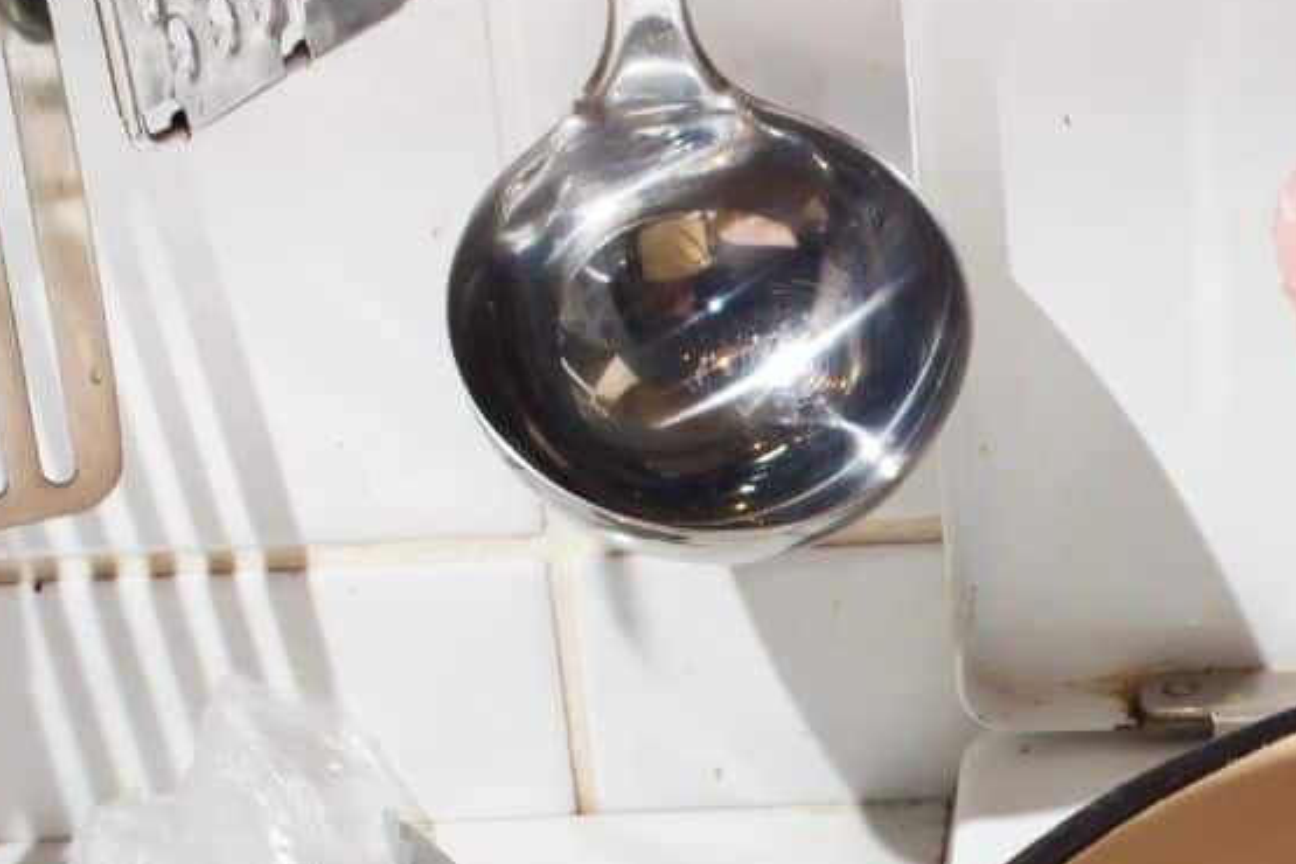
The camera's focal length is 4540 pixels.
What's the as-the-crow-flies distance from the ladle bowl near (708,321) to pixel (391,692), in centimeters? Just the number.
14.1
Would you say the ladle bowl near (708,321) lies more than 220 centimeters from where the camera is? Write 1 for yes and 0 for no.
0
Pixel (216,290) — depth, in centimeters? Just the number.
101.0
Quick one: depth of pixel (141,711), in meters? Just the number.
1.057
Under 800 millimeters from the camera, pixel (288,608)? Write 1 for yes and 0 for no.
0
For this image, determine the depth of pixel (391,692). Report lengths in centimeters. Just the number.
105.9
